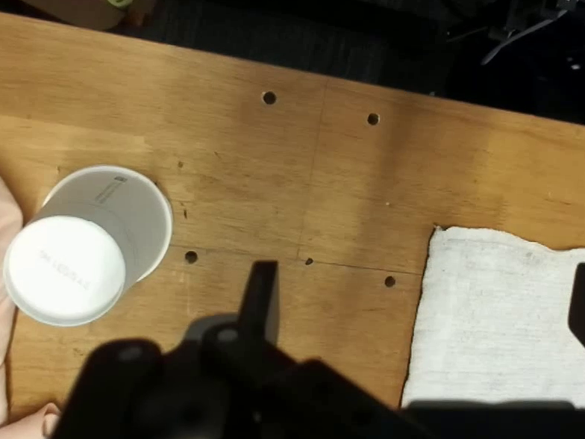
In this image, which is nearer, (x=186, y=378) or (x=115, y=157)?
(x=186, y=378)

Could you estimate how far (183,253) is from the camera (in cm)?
42.9

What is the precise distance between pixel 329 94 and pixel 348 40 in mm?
909

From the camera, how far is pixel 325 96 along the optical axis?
0.418 m

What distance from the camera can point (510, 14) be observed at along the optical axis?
0.585 m

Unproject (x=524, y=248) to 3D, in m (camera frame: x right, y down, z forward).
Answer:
(0.196, 0.025, 0.454)

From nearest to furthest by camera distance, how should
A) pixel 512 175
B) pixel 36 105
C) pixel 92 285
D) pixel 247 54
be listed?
pixel 92 285 < pixel 36 105 < pixel 512 175 < pixel 247 54

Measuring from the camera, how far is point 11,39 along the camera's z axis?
0.387 m

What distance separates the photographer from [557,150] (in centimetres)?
44.0

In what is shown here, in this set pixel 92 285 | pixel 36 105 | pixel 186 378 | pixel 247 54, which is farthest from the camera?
pixel 247 54

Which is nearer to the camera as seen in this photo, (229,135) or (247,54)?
(229,135)

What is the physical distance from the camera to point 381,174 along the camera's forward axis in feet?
1.417

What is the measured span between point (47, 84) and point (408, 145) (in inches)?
10.63

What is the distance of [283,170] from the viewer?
0.425 m

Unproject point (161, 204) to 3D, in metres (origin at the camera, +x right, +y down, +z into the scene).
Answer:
(-0.095, -0.011, 0.407)

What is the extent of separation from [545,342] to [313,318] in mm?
208

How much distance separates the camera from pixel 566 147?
0.441 meters

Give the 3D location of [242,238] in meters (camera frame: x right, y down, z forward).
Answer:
(-0.039, 0.015, 0.431)

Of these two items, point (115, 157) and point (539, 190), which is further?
point (539, 190)

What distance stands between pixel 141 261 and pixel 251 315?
0.822 ft

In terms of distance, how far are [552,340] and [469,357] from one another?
0.255ft

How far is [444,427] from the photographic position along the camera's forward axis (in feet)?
0.286

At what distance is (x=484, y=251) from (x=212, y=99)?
0.252 meters
